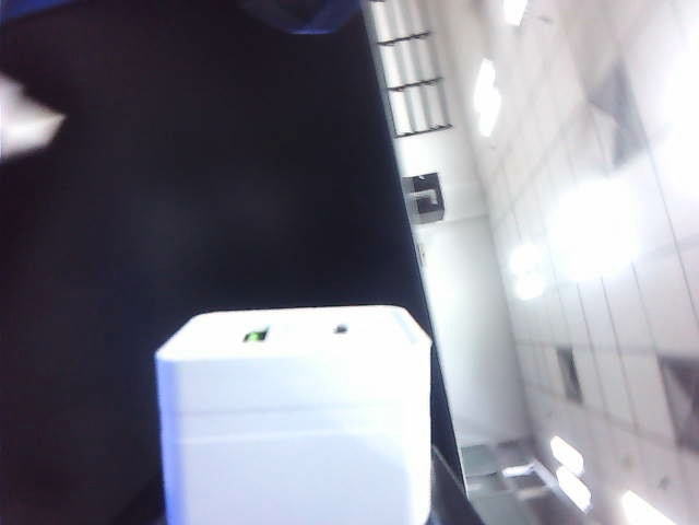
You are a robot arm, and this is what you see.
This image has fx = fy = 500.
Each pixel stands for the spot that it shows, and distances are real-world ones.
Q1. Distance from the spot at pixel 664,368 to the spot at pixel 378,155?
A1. 3.06 meters.

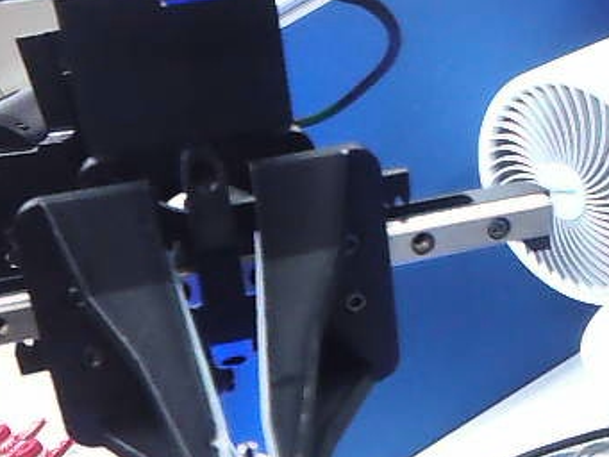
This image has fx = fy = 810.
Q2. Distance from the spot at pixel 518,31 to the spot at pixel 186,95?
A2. 0.60 meters.

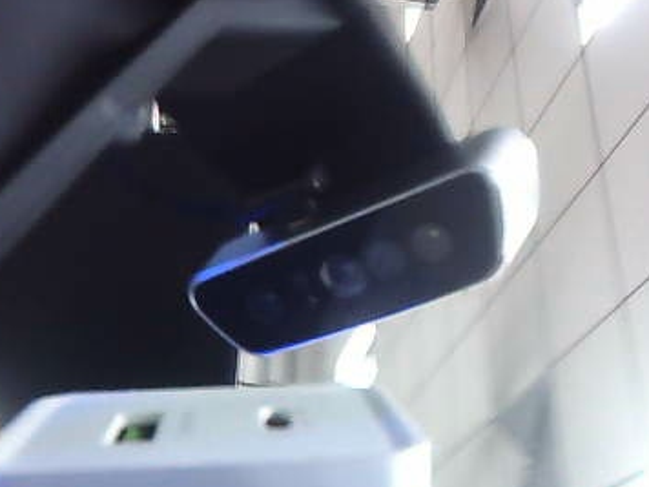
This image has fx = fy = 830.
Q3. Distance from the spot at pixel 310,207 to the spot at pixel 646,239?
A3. 2.94 meters.

